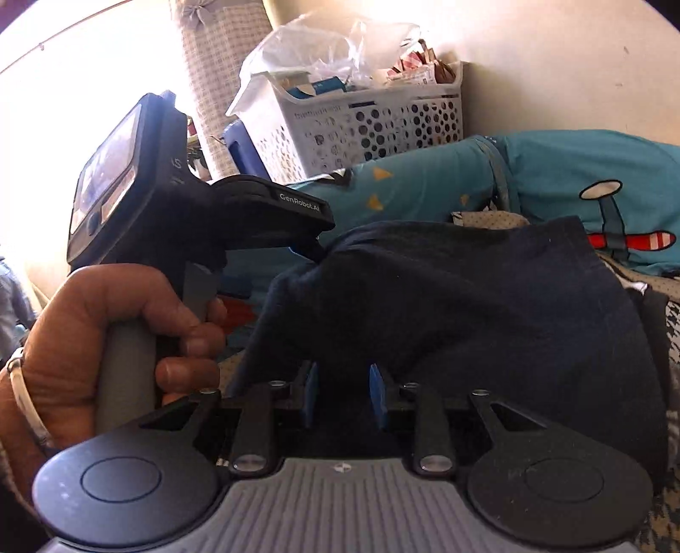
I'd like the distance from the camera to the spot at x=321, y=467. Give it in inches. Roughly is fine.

roughly 2 in

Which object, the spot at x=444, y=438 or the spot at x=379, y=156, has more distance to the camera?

the spot at x=379, y=156

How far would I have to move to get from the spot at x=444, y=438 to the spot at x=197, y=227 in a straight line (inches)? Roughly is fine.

roughly 5 in

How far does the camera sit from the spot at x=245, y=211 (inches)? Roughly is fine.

roughly 6 in

